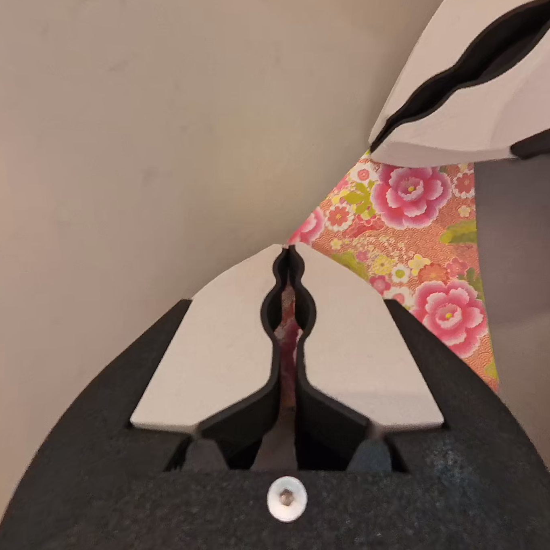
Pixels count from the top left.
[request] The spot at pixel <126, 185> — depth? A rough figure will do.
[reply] Somewhere near 6 inches.
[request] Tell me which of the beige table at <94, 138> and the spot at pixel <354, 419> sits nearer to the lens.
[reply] The nearer one is the spot at pixel <354, 419>.
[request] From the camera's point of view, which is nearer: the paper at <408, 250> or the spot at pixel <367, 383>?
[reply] the spot at pixel <367, 383>
